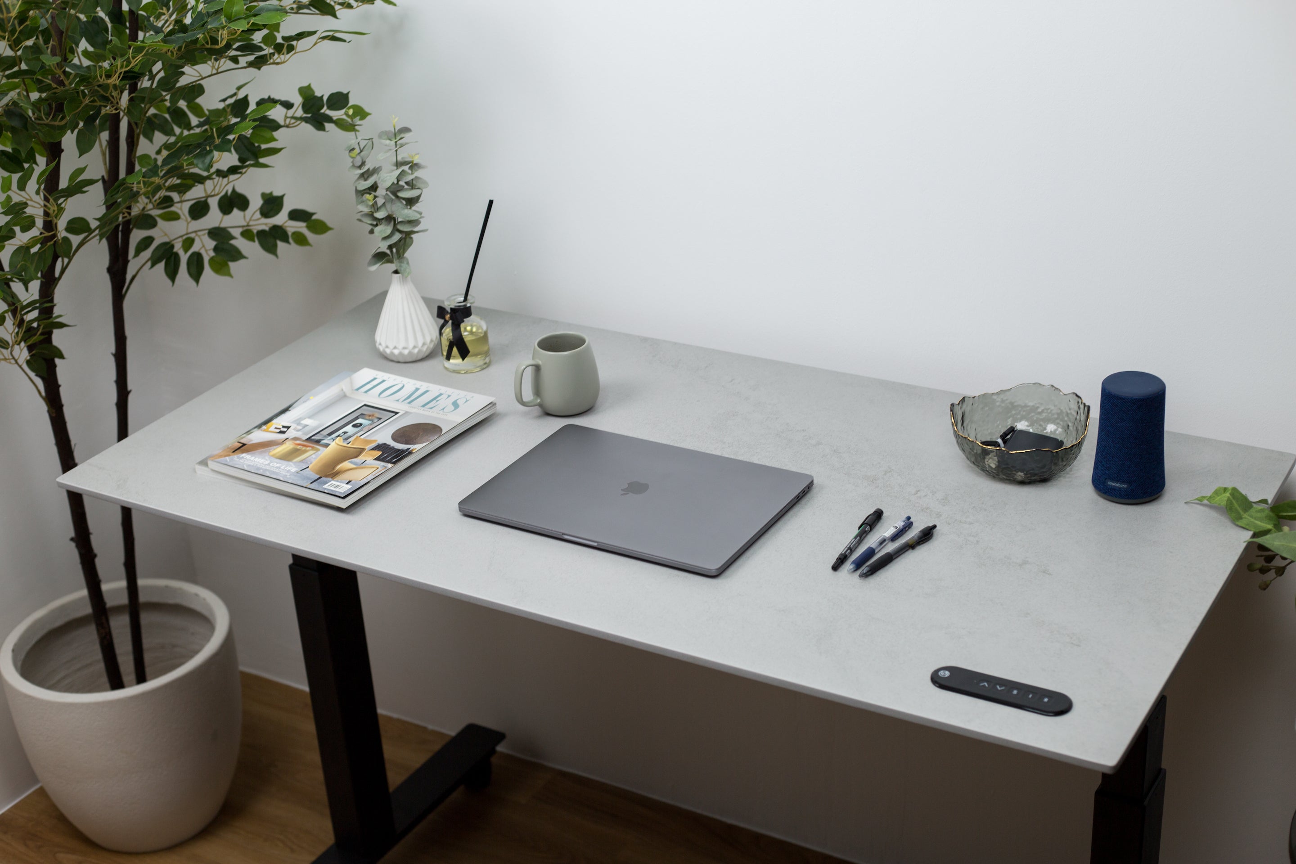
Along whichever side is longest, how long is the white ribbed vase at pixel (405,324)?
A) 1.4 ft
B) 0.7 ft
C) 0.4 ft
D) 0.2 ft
C) 0.4 ft
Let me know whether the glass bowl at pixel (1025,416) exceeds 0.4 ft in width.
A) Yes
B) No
A) Yes
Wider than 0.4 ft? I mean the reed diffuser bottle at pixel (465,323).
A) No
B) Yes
A) No
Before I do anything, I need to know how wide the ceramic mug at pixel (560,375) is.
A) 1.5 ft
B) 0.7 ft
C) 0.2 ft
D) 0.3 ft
D) 0.3 ft
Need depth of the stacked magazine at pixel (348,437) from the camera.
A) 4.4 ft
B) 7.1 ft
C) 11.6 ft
B) 7.1 ft
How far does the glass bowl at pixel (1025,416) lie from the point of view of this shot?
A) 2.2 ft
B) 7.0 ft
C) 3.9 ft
B) 7.0 ft
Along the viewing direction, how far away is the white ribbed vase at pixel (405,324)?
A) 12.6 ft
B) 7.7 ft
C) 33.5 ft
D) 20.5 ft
B) 7.7 ft
